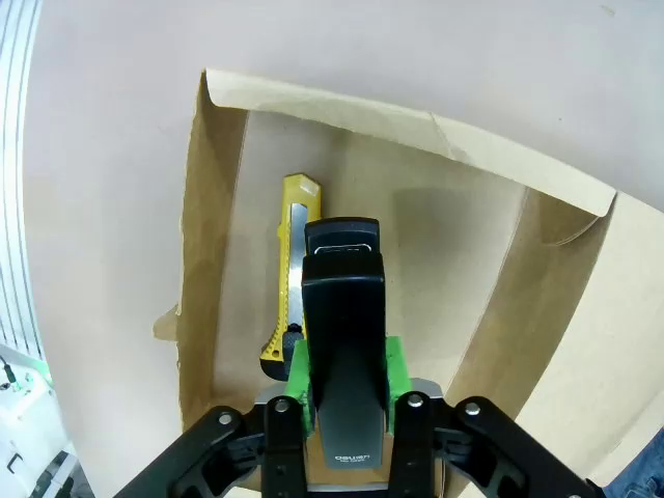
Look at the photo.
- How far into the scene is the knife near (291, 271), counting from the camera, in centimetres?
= 23.6
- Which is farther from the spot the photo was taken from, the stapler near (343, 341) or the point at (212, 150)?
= point at (212, 150)
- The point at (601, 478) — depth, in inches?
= 9.3
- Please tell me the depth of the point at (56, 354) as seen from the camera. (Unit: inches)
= 10.9
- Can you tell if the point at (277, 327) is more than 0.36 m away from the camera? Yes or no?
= No
